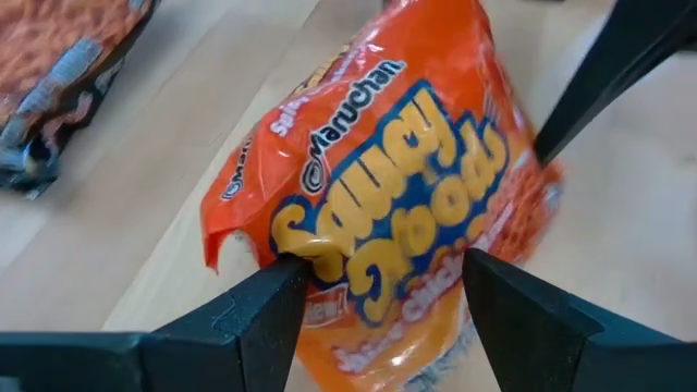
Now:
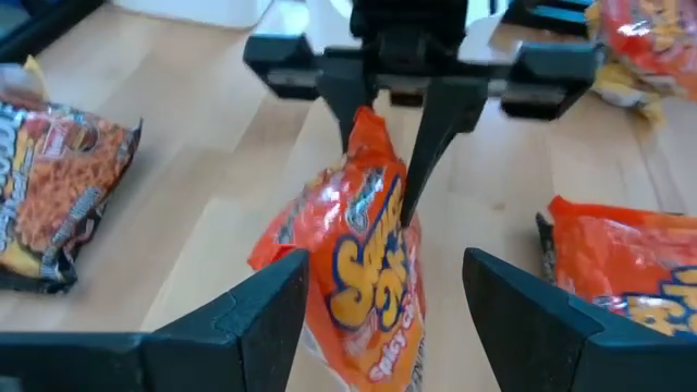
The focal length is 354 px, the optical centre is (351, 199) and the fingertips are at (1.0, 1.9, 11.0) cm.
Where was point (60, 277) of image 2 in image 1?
[31, 168]
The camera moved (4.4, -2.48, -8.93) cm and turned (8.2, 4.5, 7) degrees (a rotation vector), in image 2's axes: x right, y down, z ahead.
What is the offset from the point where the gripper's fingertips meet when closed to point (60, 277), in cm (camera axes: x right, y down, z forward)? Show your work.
Same point in image 1: (31, 168)
Lens distortion: small
Corrected for the turn = (31, 168) rotated by (-8.2, -4.5, -7) degrees = (-24, 263)
Shift in x = -24 - 60 = -84 px
Pixels from centre = -24 - 351 = -375 px
Depth = (focal length * move right - pixels from centre * move ahead) / shift = (354 * 4.4 - (-375) * (-8.93)) / (-84) = (1557.6 - 3348.75) / (-84) = -1791.15 / (-84) = 21.3 cm
Right of the camera: about -17.8 cm
Down from the camera: about 4.7 cm
Offset = (right, down, depth) - fingertips = (-17.8, 4.7, 21.3) - (1.0, 1.9, 11.0) = (-18.8, 2.8, 10.3) cm
Is that point where the fingertips would close? no
